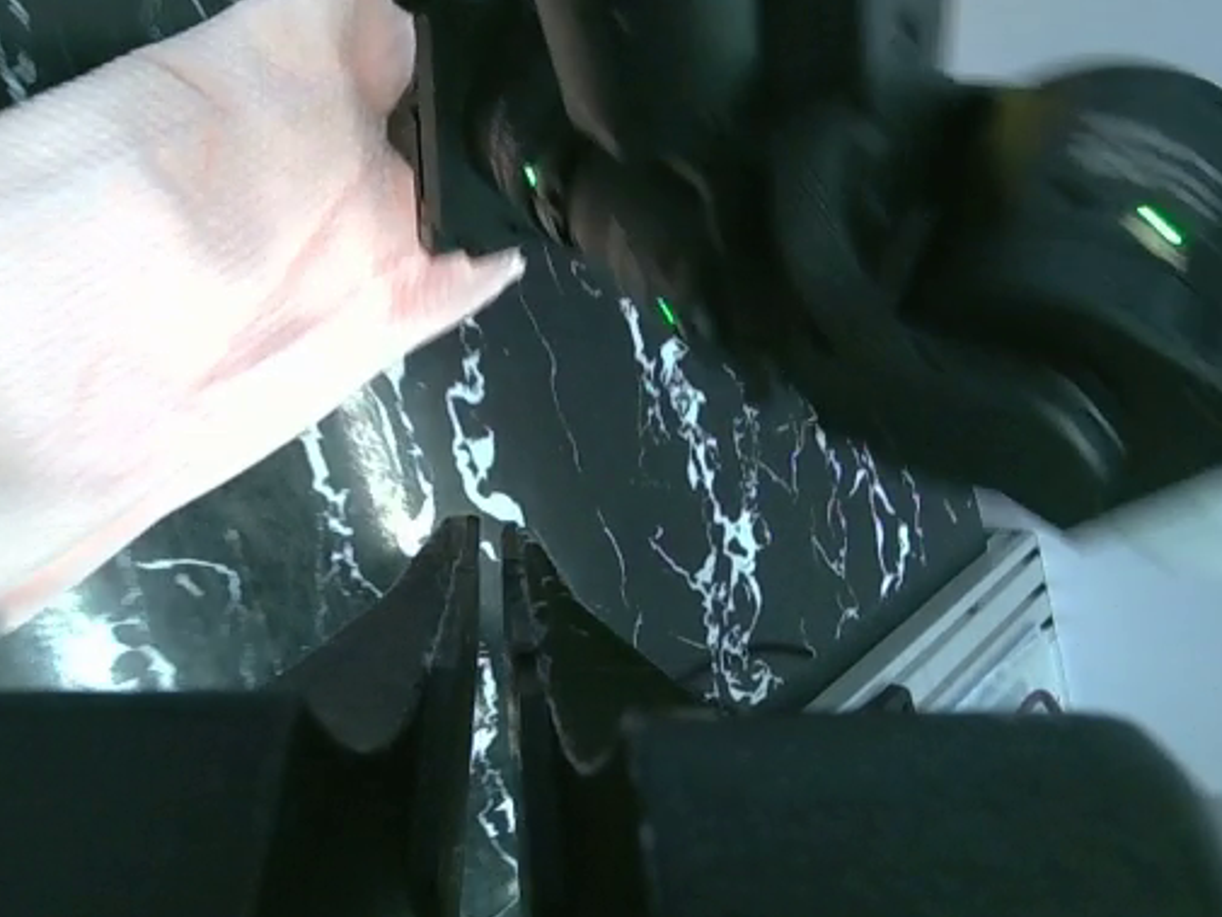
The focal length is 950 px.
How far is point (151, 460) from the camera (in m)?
0.321
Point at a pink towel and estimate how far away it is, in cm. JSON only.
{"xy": [66, 315], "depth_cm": 30.4}
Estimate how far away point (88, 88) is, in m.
0.315
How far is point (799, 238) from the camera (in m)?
0.173
